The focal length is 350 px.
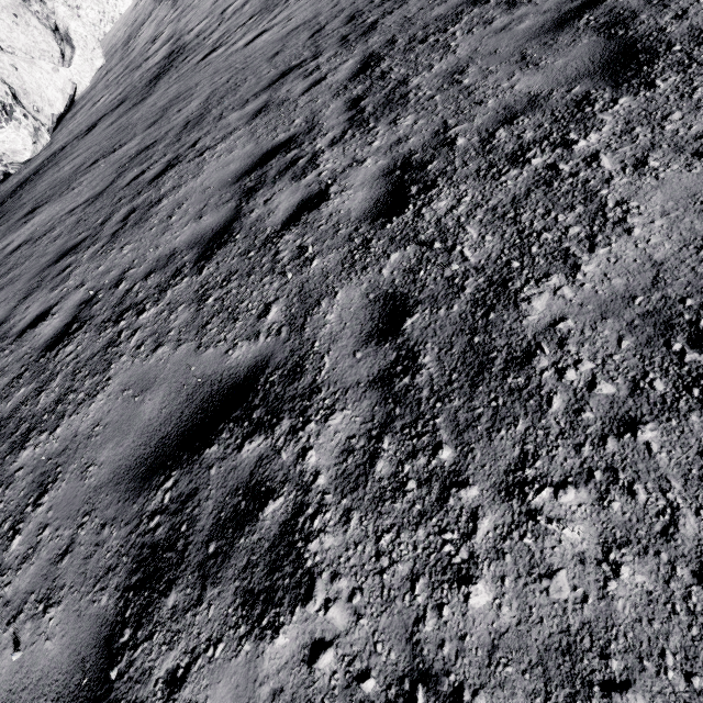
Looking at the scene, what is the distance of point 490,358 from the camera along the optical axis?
6.01ft

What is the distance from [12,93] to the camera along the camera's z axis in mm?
18156

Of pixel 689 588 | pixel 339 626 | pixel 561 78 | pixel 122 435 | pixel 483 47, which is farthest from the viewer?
pixel 483 47

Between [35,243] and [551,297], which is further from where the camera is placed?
[35,243]

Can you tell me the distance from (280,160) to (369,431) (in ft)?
13.9

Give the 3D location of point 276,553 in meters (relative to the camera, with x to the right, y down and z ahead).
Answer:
(-0.36, 0.97, 1.69)

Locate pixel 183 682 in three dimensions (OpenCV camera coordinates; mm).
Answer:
(-726, 1436, 1524)

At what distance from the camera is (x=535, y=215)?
7.55 feet

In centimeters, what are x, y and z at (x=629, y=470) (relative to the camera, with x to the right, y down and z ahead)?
(106, 45, 134)

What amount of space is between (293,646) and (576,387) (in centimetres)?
164

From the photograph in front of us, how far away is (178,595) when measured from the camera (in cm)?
176

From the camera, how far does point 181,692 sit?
1.51m

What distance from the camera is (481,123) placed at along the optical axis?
3256 mm

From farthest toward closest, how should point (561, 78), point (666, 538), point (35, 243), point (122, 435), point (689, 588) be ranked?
point (35, 243)
point (561, 78)
point (122, 435)
point (666, 538)
point (689, 588)

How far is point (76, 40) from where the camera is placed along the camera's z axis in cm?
2445

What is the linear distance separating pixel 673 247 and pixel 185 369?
3224 mm

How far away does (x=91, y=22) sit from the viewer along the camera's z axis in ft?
94.9

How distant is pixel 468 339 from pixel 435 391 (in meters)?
0.36

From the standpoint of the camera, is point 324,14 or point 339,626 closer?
point 339,626

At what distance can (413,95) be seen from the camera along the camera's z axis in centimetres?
427

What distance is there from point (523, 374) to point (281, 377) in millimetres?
1452

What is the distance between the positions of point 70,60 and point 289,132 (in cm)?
3215
